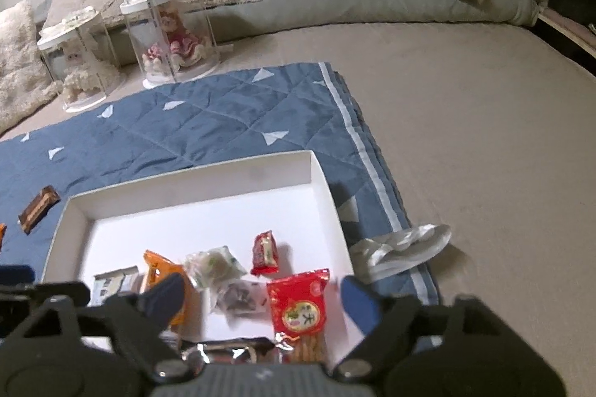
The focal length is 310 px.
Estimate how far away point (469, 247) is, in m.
0.299
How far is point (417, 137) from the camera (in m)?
0.421
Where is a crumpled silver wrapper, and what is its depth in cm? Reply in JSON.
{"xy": [401, 248], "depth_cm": 28.0}
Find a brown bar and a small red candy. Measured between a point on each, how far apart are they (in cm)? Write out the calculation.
Brown bar: pixel (38, 209), depth ≈ 41.9 cm
Small red candy: pixel (265, 253), depth ≈ 29.5 cm
Gap in the image plane ≈ 38.5 cm
Depth gap = 41.9 - 29.5 = 12.4 cm
Straight-line distance = √(gap in the image plane² + depth gap²) = √(38.5² + 12.4²) = 40.4 cm
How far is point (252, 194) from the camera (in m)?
0.375
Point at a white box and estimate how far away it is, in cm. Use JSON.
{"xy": [198, 186], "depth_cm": 36.5}
